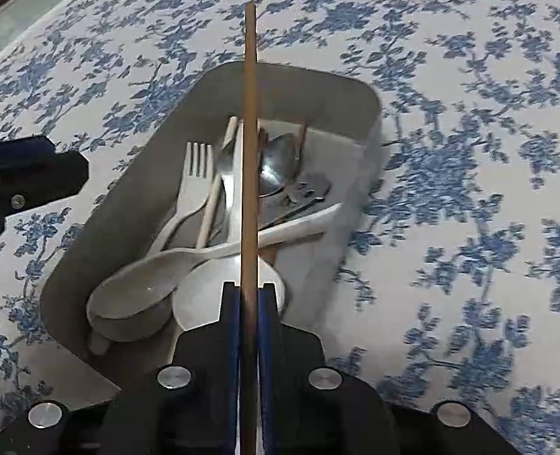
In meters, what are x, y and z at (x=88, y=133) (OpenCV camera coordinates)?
(-0.170, -0.083, 0.334)

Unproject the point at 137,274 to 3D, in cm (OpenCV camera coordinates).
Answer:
(-8.2, 2.8, 22.9)

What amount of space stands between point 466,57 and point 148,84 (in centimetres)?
29.1

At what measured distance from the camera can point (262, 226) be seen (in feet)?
0.82

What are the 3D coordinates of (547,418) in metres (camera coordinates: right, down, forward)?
(0.141, 0.102, 0.166)

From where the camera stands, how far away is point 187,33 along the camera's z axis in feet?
1.31

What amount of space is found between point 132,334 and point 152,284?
0.102ft

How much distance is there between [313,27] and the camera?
0.37m

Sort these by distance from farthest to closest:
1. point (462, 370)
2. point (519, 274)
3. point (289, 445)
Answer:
point (519, 274) > point (462, 370) > point (289, 445)

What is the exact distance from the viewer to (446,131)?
27.4 centimetres

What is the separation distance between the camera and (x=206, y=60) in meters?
0.36

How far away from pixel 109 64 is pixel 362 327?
0.37 meters

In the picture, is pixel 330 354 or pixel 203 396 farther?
pixel 330 354

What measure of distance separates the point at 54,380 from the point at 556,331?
295 millimetres

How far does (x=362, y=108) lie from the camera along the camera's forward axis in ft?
0.81

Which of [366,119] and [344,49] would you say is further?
[344,49]

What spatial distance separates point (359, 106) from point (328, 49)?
12.6 centimetres

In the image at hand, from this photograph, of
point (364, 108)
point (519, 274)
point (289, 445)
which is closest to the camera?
point (289, 445)

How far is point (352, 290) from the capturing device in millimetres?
225

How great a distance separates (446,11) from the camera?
0.36m

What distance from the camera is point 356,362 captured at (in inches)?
7.99

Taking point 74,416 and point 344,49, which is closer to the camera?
point 74,416

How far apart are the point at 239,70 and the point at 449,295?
19.7cm
